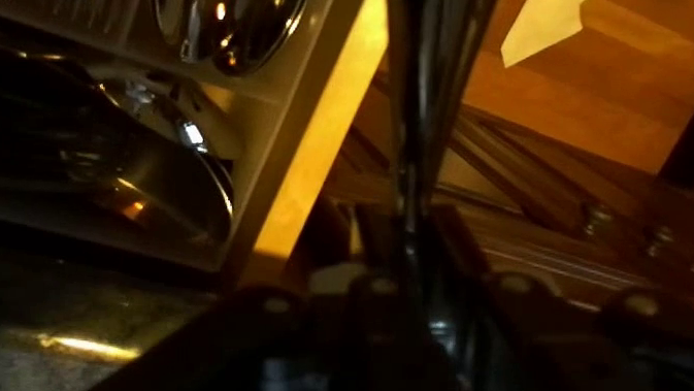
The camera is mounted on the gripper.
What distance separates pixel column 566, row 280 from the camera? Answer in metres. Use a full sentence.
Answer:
From where the picture was taken, pixel column 566, row 280 is about 0.497 meters away.
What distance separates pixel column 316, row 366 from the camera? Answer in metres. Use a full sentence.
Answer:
From where the picture was taken, pixel column 316, row 366 is about 0.123 meters away.
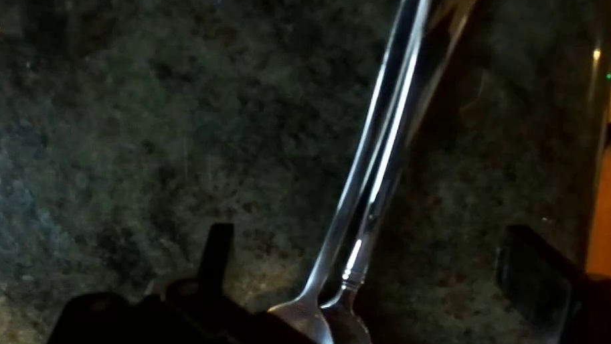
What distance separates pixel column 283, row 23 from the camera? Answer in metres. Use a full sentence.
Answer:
From where the picture was taken, pixel column 283, row 23 is about 0.161 meters away.
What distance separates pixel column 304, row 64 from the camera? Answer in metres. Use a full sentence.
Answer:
From where the picture was taken, pixel column 304, row 64 is about 0.166 meters away.
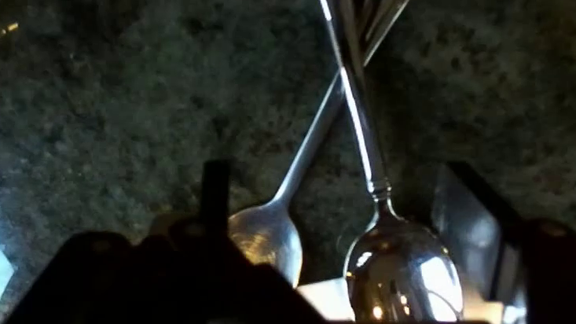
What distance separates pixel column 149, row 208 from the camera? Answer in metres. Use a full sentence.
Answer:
From where the picture was taken, pixel column 149, row 208 is about 0.222 meters away.
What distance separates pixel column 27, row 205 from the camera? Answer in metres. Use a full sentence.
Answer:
From where the picture was taken, pixel column 27, row 205 is about 0.219 meters away.
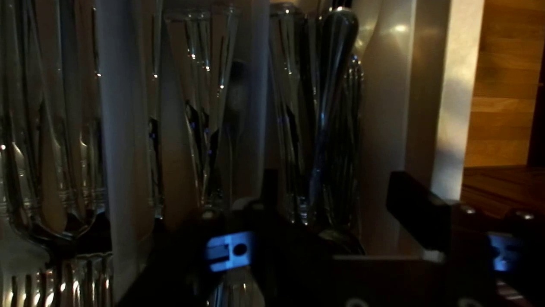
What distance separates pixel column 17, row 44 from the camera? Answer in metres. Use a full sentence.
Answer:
From where the picture was taken, pixel column 17, row 44 is about 0.154 meters away.
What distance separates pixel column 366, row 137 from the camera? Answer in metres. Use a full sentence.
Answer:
From where the picture was taken, pixel column 366, row 137 is about 0.178 meters away.
